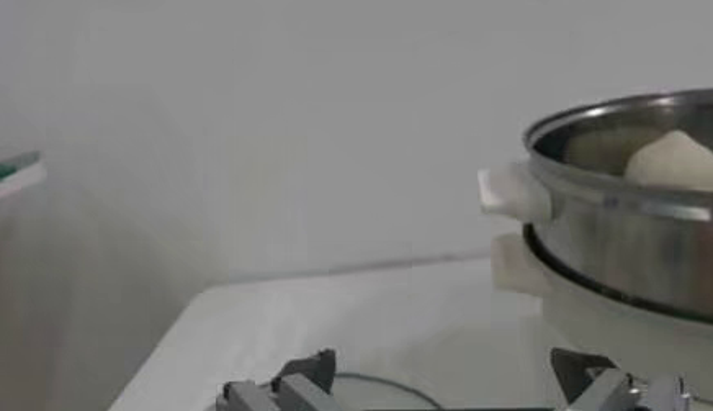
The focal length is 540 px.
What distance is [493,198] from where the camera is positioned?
34.8cm

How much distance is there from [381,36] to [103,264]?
482mm

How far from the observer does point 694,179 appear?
1.288 feet

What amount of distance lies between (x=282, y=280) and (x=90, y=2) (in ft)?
1.292

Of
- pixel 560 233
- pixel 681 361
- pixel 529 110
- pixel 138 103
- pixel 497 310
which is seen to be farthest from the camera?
pixel 138 103

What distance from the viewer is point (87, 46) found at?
2.204 feet

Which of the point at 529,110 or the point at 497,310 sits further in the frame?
the point at 529,110

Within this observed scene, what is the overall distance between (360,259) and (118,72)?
37.0cm

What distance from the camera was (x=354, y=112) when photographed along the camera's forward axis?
66.4 cm

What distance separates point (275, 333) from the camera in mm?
610

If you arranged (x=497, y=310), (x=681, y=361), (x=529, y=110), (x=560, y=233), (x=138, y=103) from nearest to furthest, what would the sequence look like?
(x=681, y=361)
(x=560, y=233)
(x=497, y=310)
(x=529, y=110)
(x=138, y=103)

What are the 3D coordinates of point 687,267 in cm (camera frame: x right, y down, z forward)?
(16.7, 3.1, 25.1)

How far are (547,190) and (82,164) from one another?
609 millimetres

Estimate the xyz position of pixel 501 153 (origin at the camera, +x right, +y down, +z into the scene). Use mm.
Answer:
(182, -65, 661)

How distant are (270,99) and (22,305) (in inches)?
18.59

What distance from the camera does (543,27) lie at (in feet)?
1.987

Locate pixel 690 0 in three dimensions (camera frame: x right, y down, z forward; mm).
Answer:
(379, -233, 578)

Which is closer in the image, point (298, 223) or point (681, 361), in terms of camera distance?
point (681, 361)

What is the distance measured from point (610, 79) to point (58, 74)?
65.8 centimetres

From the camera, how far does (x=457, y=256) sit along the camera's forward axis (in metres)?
0.712

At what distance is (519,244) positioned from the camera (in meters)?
0.389

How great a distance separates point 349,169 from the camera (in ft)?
2.258

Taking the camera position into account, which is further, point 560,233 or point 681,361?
point 560,233
